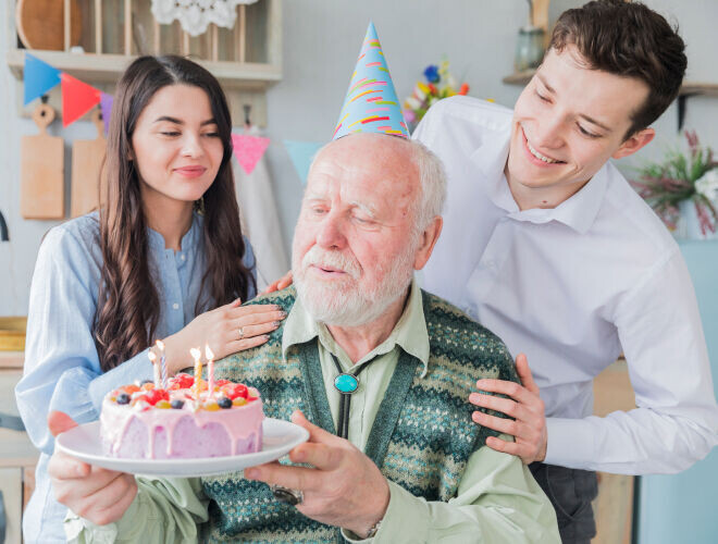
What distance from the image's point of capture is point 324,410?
136 cm

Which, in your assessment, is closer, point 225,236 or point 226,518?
point 226,518

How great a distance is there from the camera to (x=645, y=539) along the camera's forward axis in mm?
2541

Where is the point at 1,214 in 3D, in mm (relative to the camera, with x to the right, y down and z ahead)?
(-1281, -205, 2631)

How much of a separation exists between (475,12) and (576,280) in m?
1.97

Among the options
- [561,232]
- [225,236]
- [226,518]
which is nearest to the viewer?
[226,518]

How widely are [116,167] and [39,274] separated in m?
0.33

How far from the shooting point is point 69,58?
8.57 ft

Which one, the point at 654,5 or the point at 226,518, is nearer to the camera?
the point at 226,518

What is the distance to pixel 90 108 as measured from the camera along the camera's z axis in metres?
2.70

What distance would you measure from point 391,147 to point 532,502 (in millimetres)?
705

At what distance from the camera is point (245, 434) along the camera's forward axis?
100 centimetres

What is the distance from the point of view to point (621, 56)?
4.50 feet

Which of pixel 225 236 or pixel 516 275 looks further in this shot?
pixel 225 236

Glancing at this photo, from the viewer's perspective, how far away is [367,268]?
1363mm

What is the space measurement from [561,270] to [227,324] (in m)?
0.75

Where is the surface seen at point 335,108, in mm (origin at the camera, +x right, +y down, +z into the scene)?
(-100, -701, 3143)

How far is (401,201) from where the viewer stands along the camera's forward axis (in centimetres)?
139

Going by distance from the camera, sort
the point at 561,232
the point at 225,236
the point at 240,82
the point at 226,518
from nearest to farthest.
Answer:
the point at 226,518 < the point at 561,232 < the point at 225,236 < the point at 240,82

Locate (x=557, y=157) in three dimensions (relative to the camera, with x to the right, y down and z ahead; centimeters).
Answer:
(40, -23, 147)

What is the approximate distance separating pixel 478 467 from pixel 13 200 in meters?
2.25

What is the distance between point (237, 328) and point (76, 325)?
440 mm

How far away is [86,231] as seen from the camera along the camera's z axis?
1792 mm
